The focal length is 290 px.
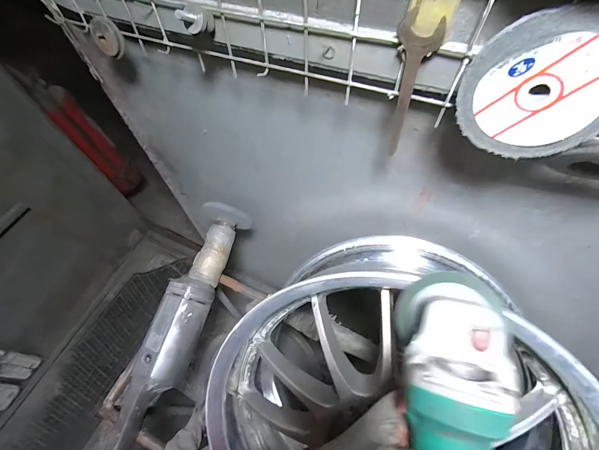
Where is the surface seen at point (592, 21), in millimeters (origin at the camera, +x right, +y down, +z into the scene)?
(208, -145, 214)

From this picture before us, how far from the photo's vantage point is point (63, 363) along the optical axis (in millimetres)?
1181

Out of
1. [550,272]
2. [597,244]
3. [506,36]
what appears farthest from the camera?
[550,272]

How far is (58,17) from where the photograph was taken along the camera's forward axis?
0.452m

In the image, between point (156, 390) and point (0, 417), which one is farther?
point (0, 417)

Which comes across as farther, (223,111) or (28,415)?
(28,415)

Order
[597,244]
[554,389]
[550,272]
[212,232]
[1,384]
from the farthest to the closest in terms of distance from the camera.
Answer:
[1,384] > [212,232] > [550,272] > [597,244] > [554,389]

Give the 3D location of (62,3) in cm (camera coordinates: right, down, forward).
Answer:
(-35.8, -33.3, 43.2)

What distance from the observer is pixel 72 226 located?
3.819ft

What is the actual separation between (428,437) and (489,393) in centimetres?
5.6

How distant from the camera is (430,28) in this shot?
10.41 inches

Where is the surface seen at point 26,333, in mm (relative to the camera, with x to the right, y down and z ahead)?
(-1013, 399, 1063)

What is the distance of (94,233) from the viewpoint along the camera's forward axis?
1.257 meters

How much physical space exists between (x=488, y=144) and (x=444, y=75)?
0.269 ft

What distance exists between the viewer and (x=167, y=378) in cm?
52.5

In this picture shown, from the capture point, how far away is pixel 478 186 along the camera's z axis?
44.3 cm

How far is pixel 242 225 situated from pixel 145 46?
0.389 metres

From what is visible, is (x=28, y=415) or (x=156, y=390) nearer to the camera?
(x=156, y=390)

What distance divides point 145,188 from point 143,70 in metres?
1.031

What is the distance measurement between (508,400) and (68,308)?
4.870ft

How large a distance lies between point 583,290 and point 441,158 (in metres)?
0.330

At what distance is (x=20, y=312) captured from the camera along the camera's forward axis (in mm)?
1041

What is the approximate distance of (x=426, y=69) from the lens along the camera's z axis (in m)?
0.305
